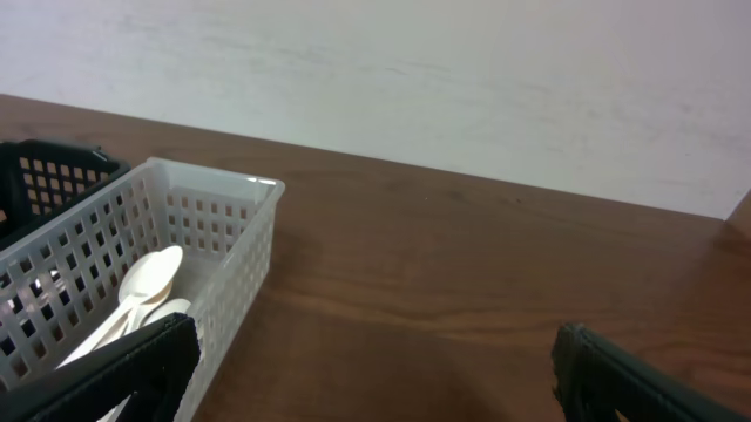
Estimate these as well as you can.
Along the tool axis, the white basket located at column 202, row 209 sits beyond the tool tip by 232 mm.
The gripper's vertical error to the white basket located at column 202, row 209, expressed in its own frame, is 68 mm down.
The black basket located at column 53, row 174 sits 336 mm from the camera.
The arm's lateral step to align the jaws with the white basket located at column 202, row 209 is 151 mm left.
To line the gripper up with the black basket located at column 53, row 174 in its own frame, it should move 286 mm left and 40 mm down.
